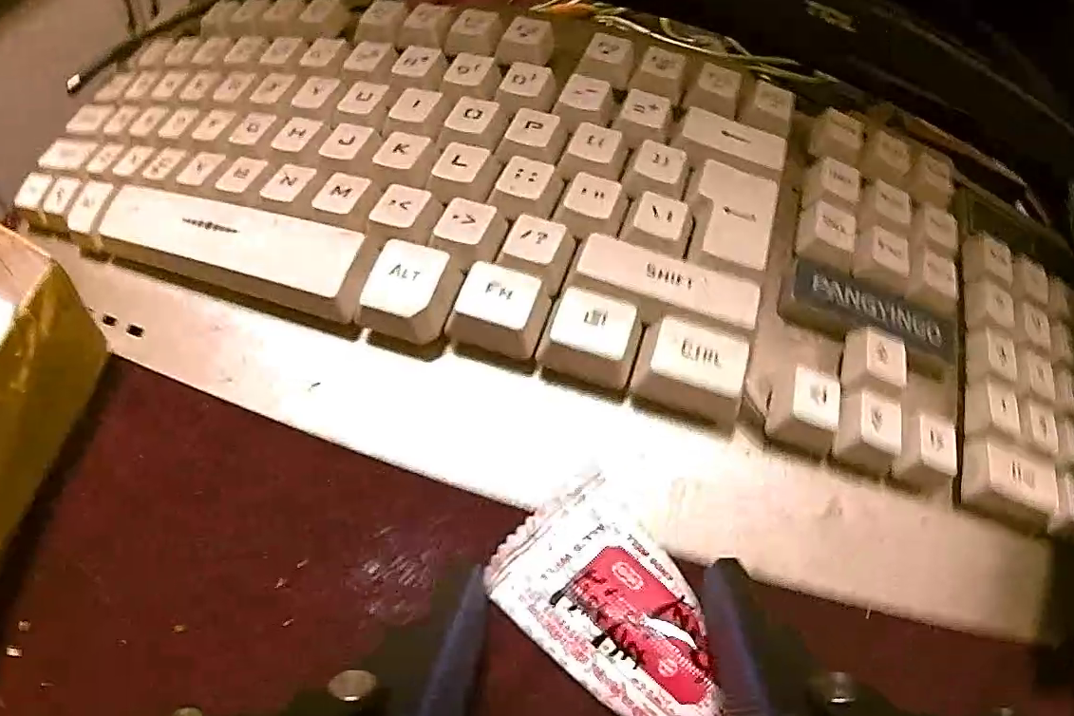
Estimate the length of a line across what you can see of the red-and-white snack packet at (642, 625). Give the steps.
Actual size ≈ 3.1 cm
Endpoints: (582, 684), (686, 584)
Size in the image = √((686 - 582)² + (684 - 584)²) = 144 px
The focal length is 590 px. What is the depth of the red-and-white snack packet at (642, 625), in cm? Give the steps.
Distance from the camera = focal length · actual size / size in the image = 590 · 3.1 / 144 = 12.7 cm
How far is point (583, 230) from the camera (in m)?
0.144
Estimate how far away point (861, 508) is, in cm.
14.1
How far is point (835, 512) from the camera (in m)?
0.140
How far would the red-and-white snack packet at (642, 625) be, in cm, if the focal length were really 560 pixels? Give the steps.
Distance from the camera = focal length · actual size / size in the image = 560 · 3.1 / 144 = 12.1 cm
